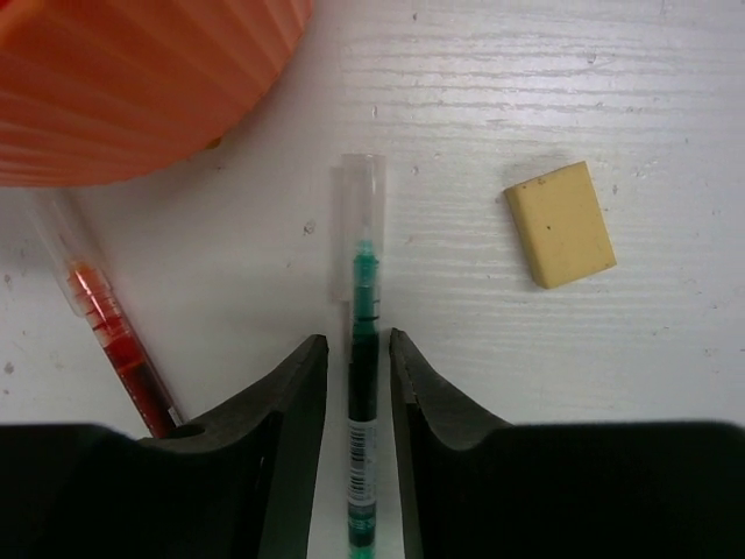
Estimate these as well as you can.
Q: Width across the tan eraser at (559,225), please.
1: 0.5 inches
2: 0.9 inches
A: 2
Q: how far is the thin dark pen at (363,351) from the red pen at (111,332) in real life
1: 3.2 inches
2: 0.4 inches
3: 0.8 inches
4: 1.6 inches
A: 1
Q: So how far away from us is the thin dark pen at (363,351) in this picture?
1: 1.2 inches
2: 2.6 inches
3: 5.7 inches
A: 3
